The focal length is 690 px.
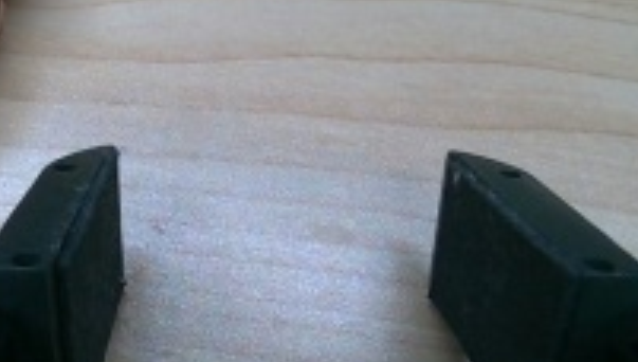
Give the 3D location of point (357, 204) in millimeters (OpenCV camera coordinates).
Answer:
(6, 4, 118)

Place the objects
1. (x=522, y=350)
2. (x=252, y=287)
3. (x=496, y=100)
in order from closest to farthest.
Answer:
(x=522, y=350), (x=252, y=287), (x=496, y=100)

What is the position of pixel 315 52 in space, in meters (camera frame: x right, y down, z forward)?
(-0.001, -0.025, 0.133)

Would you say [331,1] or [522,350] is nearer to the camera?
[522,350]

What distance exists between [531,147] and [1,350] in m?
0.096

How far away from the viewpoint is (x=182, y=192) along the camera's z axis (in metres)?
0.115

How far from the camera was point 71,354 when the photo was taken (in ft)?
0.221

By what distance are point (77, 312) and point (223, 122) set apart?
2.32 inches

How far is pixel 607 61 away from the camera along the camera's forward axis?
0.141 m

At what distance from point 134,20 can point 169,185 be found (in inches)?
1.50

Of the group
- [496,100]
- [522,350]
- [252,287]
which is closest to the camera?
[522,350]

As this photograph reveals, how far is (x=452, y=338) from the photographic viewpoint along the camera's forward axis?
0.357 feet

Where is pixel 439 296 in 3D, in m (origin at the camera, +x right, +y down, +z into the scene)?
(0.018, 0.017, 0.108)

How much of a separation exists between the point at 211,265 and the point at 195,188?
14mm

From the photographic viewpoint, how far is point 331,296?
0.358ft

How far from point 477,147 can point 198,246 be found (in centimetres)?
5.3

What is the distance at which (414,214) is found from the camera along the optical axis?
11.9 cm

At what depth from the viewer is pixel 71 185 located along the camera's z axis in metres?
0.082

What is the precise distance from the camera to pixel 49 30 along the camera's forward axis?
0.128 m

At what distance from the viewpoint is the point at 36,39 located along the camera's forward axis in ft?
0.416

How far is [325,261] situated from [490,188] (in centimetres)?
3.4

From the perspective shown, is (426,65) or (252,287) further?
(426,65)

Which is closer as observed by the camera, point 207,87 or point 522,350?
point 522,350
